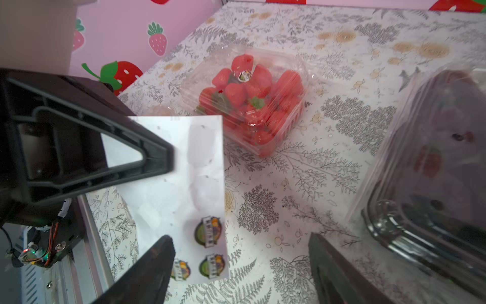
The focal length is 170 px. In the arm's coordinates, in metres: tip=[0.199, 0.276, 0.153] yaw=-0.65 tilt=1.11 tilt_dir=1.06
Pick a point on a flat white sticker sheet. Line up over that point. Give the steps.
Flat white sticker sheet: at (168, 189)
Where the gripper would land: (272, 265)
Error right in the picture ≈ -0.039 m
Error up in the picture ≈ 0.027 m
Picture right, in the arm's axes = (cos(yaw), sin(yaw)) = (cos(-0.65), sin(-0.65)) = (0.796, -0.605)
Picture up, in the arm's axes = (-sin(yaw), cos(yaw)) = (0.605, 0.796)
Move = error right × picture right + error up × picture up = -0.039 × (0.796, -0.605) + 0.027 × (0.605, 0.796) = (-0.015, 0.045) m
Goal = tip + move = (0.199, 0.276) + (-0.015, 0.045) = (0.184, 0.321) m
Distance to move = √((-0.015)² + 0.045²) = 0.047 m
Lined up before moving (within 0.02 m)? 0.047 ≥ 0.02, so no
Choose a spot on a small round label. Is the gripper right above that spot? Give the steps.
Small round label: at (244, 76)
Where the gripper would land: (272, 265)
Error right in the picture ≈ -0.007 m
Error up in the picture ≈ 0.219 m
Picture right, in the arm's axes = (cos(yaw), sin(yaw)) = (cos(-0.65), sin(-0.65)) = (0.796, -0.605)
Picture up, in the arm's axes = (-sin(yaw), cos(yaw)) = (0.605, 0.796)
Move = error right × picture right + error up × picture up = -0.007 × (0.796, -0.605) + 0.219 × (0.605, 0.796) = (0.127, 0.179) m
Goal = tip + move = (0.199, 0.276) + (0.127, 0.179) = (0.326, 0.455) m
Distance to move = √(0.127² + 0.179²) = 0.219 m
Lined up (within 0.02 m)? 0.219 ≥ 0.02, so no
